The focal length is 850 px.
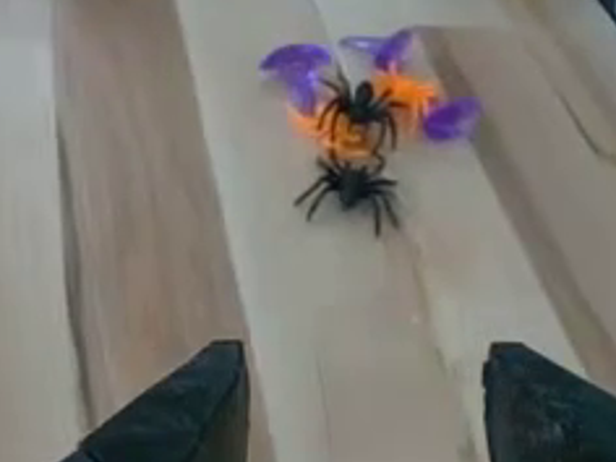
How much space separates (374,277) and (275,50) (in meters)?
0.104

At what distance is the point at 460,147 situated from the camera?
0.281m

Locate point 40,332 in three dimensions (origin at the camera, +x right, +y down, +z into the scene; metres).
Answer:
(-0.064, 0.024, 0.202)

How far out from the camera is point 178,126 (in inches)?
10.28

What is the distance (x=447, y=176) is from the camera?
26.9cm

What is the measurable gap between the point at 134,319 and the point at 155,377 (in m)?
0.017

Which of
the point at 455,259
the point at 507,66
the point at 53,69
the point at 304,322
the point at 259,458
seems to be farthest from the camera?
the point at 507,66

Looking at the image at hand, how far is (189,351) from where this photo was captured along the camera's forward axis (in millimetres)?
207

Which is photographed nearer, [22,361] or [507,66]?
[22,361]

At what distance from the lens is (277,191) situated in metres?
0.250

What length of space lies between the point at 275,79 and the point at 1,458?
0.511 feet

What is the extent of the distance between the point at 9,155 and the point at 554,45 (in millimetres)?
212

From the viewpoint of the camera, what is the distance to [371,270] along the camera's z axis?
23.6 centimetres

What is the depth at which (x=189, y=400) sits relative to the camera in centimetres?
8.5

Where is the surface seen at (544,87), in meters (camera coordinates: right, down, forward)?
(0.087, -0.053, 0.314)

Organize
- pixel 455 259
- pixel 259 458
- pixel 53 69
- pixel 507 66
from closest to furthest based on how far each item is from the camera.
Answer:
pixel 259 458
pixel 455 259
pixel 53 69
pixel 507 66

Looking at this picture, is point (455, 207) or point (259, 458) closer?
point (259, 458)

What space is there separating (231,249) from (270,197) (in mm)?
24

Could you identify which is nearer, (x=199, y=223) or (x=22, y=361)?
(x=22, y=361)

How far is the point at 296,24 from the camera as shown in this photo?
310 mm

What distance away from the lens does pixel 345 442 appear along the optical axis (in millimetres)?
198

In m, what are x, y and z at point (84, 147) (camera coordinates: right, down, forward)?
(-0.066, -0.024, 0.247)

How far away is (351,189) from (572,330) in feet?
0.246
